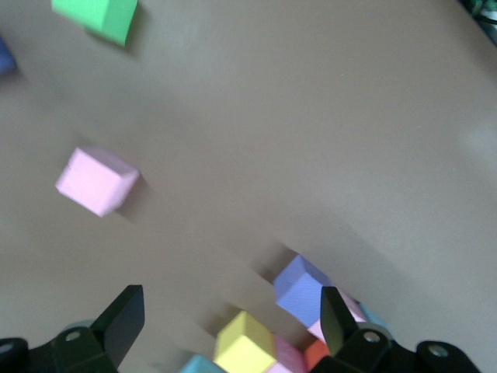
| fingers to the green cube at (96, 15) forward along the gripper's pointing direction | 0.194 meters |
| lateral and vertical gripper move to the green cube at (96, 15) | 0.164 meters left, 0.242 meters up |
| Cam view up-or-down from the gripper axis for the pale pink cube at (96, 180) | up |
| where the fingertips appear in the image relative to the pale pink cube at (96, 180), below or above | below |
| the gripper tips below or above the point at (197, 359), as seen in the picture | above |
